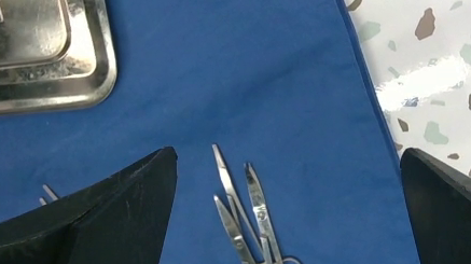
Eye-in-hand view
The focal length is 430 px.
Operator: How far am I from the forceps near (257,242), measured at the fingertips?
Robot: roughly 22.3 centimeters
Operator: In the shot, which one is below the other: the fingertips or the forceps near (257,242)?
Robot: the forceps near (257,242)
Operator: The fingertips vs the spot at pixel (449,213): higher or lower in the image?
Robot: higher
